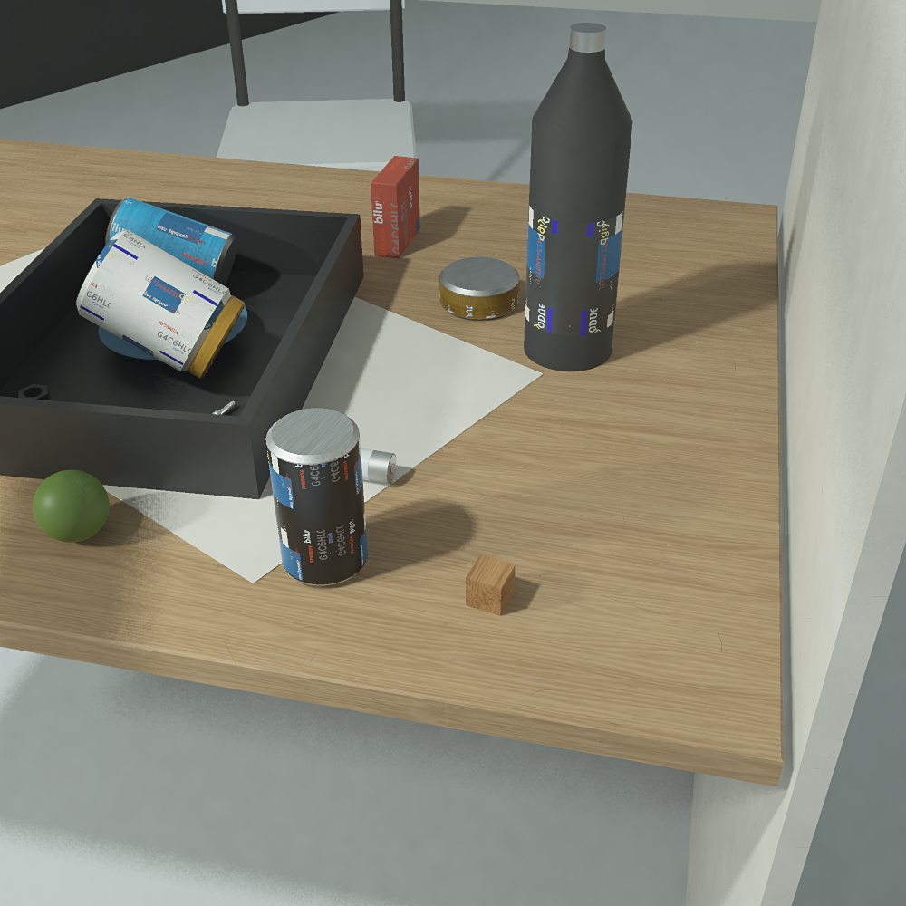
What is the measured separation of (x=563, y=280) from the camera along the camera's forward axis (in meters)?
1.014

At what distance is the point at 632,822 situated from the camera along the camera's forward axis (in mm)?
1584

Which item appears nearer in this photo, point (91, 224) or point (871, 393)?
point (871, 393)

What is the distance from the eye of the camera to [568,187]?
96.0cm

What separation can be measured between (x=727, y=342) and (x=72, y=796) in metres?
1.159

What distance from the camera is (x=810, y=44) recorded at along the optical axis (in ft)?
15.079

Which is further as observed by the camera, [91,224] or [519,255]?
[519,255]

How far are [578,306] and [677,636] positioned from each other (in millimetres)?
363

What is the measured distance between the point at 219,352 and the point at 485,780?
0.851 meters

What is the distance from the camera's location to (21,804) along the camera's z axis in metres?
1.615

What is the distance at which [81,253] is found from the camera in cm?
117.8

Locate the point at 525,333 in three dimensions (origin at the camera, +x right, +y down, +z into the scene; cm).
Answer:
(7.1, -11.8, 109.0)

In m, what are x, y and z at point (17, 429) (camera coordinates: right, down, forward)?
(-0.358, -0.019, 0.908)

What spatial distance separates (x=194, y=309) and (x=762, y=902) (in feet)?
2.153

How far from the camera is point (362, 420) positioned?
1.004 meters

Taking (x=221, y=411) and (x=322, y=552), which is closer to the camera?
(x=322, y=552)

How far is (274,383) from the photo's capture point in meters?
0.926
